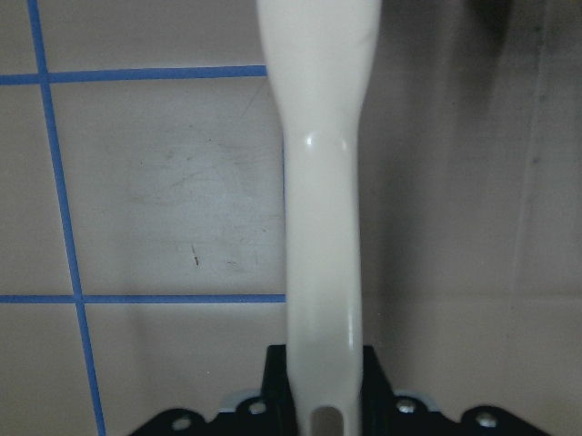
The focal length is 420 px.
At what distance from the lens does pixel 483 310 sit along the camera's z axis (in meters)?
0.455

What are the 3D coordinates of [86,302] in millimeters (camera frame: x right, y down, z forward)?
(-233, 93, 475)

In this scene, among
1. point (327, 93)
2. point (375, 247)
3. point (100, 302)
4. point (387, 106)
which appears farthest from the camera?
point (100, 302)

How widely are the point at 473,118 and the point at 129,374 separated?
470 millimetres

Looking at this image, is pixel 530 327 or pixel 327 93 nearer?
pixel 327 93

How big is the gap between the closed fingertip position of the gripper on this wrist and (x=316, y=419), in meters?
0.039

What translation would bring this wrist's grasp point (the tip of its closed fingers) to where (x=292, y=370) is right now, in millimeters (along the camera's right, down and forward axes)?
(-13, -13, -36)

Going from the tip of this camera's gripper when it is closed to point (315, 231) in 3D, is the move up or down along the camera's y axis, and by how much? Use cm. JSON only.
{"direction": "up", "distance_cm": 5.4}

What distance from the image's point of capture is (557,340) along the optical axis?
46.0cm

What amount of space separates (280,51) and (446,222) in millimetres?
355

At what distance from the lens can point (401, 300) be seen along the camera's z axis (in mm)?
458

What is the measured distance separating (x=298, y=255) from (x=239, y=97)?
12.68 inches

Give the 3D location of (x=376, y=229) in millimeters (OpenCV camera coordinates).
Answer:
(87, 10, 440)

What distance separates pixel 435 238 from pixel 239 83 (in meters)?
0.252

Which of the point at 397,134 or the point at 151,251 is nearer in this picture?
the point at 397,134

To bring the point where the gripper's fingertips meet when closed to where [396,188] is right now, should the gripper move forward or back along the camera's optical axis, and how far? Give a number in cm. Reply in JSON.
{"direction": "forward", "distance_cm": 26.8}

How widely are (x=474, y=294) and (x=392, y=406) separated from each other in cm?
37.9

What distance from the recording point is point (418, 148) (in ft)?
1.367

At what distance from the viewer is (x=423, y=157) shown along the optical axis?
419 millimetres

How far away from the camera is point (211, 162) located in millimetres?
430

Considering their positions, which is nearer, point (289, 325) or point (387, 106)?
point (289, 325)

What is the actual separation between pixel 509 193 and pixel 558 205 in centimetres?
5.2

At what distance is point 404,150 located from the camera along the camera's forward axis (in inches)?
16.45

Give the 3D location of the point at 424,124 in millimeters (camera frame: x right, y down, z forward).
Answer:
(127, -93, 411)

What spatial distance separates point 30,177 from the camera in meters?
0.442

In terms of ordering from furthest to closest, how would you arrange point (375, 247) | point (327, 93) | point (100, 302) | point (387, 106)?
1. point (100, 302)
2. point (375, 247)
3. point (387, 106)
4. point (327, 93)

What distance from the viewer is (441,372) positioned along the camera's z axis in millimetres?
477
